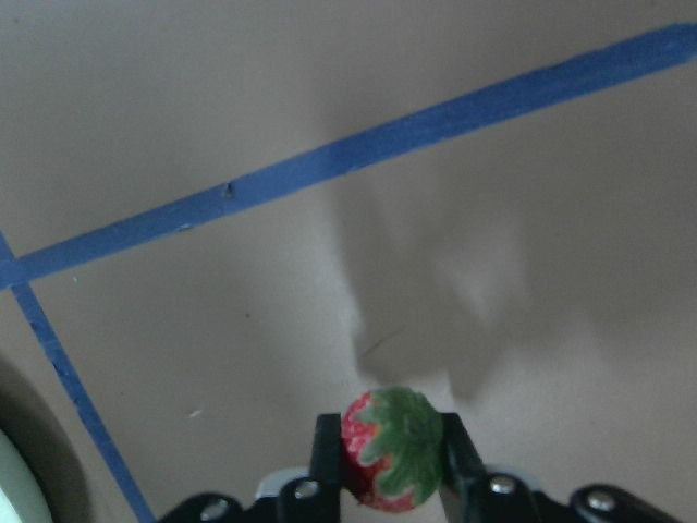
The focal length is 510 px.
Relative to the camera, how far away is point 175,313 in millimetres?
180

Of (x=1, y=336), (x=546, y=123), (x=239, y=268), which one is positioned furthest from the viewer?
(x=1, y=336)

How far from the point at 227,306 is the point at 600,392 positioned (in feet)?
0.403

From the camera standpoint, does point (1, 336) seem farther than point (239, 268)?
Yes

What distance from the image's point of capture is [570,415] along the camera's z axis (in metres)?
0.158

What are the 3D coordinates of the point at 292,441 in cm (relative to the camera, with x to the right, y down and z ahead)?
(-2.1, 6.6, 18.8)

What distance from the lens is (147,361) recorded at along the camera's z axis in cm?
19.1

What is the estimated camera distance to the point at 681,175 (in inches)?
5.09

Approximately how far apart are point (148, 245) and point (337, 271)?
0.220ft

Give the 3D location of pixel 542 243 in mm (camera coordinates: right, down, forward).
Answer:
(55, -6, 143)

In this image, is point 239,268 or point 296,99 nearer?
point 296,99

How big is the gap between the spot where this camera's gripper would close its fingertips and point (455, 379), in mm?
30

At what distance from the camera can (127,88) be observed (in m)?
0.156

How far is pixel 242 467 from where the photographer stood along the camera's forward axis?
198mm

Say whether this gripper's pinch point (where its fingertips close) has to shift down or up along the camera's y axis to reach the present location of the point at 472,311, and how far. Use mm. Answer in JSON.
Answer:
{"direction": "up", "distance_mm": 43}

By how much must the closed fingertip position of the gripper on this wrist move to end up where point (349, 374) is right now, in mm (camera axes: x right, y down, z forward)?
(-12, -20, 12)

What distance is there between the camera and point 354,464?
12.9cm

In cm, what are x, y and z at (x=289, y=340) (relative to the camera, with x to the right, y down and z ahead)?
(-2.1, 2.6, 17.3)

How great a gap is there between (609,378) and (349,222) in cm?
9.1

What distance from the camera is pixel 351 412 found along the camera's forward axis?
0.461ft

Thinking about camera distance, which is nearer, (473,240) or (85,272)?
(473,240)

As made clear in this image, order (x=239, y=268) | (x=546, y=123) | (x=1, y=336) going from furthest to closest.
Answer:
(x=1, y=336), (x=239, y=268), (x=546, y=123)

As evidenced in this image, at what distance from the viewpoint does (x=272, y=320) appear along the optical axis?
172 mm

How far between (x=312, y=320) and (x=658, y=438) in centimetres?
11.3

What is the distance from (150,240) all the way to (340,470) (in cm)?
9.9

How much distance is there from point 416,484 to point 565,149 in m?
0.095

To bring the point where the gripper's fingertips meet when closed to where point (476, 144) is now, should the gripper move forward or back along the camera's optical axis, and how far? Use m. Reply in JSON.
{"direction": "back", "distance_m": 0.022}
